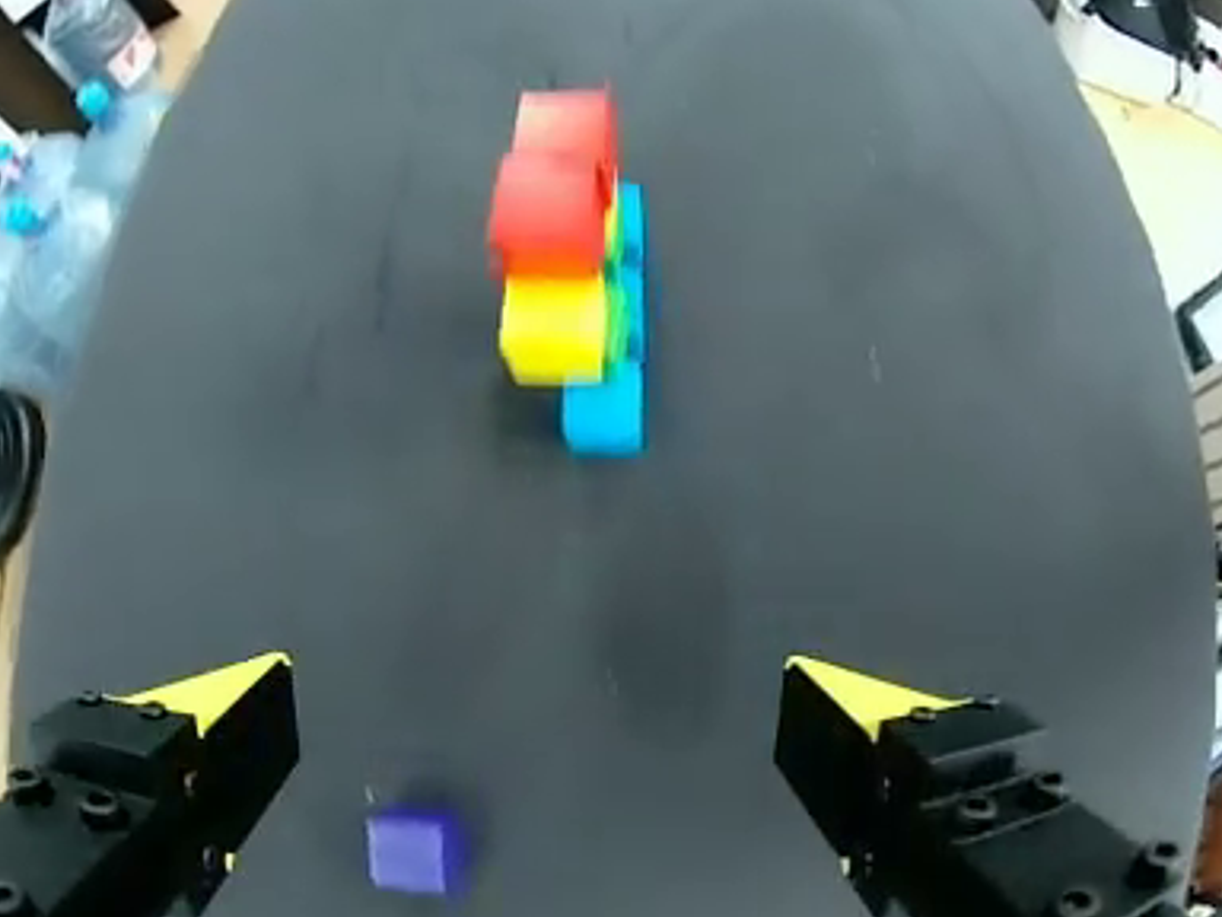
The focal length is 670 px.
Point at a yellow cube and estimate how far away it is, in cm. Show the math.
Position in the image: (555, 319)
Edges: (501, 331), (606, 331)
Size in the image = 606 − 501 = 105 px
True size ≈ 3.3 cm
Distance from the camera = focal length × true size ÷ size in the image = 670 × 3.3 ÷ 105 = 21.1 cm
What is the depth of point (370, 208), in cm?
35.3
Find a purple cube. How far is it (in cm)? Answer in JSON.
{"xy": [415, 845], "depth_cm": 21.5}
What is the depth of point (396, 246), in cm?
34.1
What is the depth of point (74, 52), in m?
1.379
